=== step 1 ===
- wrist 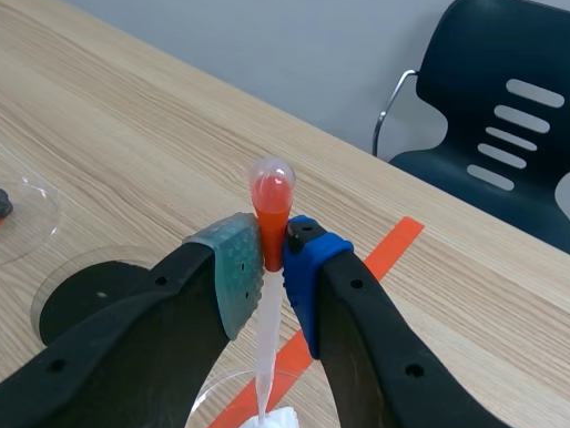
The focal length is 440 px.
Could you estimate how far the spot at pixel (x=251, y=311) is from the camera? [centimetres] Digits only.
11.6

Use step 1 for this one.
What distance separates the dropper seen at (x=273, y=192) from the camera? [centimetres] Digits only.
10.2

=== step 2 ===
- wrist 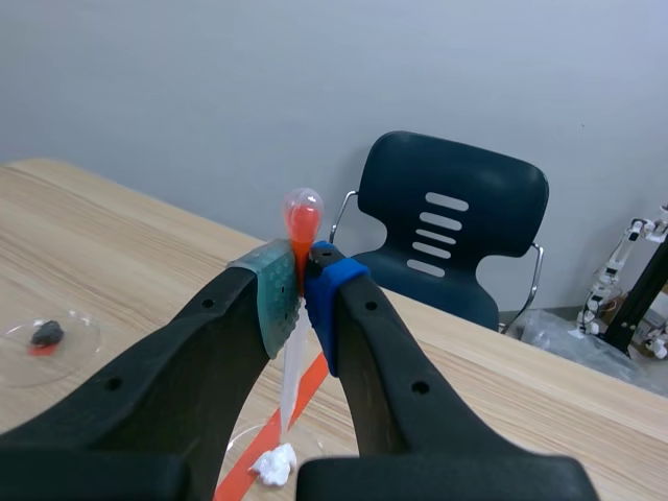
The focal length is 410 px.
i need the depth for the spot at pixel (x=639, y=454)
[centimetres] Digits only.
38.2

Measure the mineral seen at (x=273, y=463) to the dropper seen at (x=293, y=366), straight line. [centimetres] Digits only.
20.5

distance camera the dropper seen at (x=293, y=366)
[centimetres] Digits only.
14.8

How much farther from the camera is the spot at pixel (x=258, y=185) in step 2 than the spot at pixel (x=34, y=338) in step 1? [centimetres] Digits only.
93.4

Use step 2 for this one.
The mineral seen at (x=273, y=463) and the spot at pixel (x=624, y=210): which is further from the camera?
spot at pixel (x=624, y=210)

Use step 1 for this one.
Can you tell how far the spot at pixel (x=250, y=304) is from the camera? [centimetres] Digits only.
11.5

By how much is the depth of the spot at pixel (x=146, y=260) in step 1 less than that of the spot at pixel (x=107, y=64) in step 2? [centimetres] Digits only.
64.9

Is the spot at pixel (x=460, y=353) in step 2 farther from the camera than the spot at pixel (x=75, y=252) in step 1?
Yep

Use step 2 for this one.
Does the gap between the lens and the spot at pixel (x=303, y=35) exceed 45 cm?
Yep

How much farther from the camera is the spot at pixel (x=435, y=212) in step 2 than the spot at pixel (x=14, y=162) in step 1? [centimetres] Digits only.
68.7

